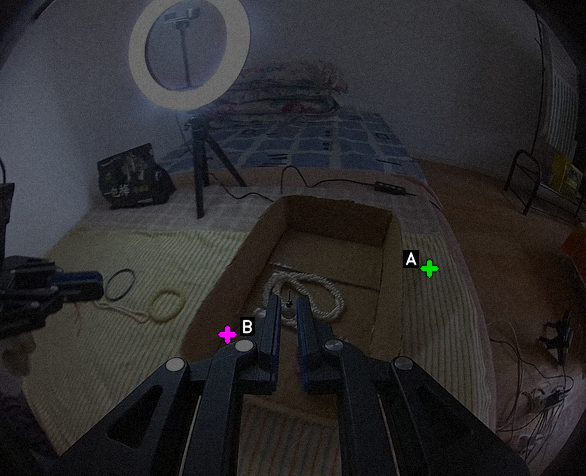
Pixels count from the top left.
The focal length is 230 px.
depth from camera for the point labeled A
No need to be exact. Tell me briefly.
Roughly 11 in.
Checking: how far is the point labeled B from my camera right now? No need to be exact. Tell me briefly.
9 in, roughly.
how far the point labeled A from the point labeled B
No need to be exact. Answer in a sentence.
I get 11 in.
